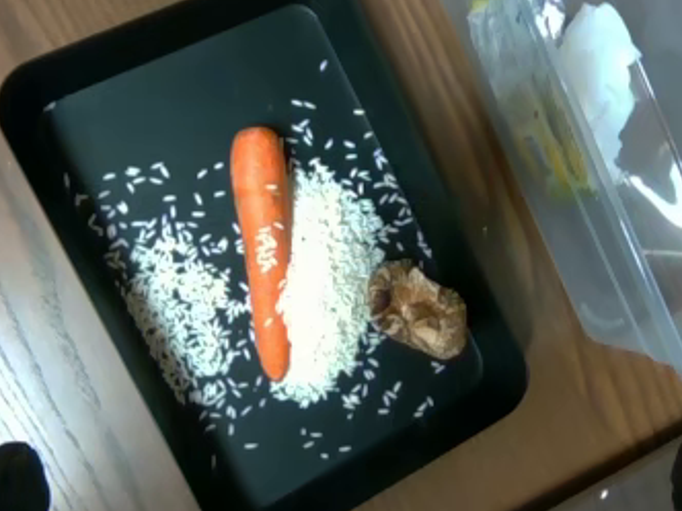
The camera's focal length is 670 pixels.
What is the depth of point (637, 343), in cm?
36.1
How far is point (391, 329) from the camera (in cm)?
37.5
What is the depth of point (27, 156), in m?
0.343
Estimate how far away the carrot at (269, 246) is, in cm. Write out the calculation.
Physical span ≈ 13.4 cm
Opposite edges: (252, 127), (287, 371)
Span in the image = sqrt((287 - 252)^2 + (371 - 127)^2) = 246 px
Depth = focal length * physical span / span in the image = 670 * 13.4 / 246 = 36.5 cm
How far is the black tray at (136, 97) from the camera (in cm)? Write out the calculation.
Physical span ≈ 28.5 cm
Opposite edges: (151, 14), (396, 479)
Span in the image = sqrt((396 - 151)^2 + (479 - 14)^2) = 526 px
Depth = focal length * physical span / span in the image = 670 * 28.5 / 526 = 36.3 cm
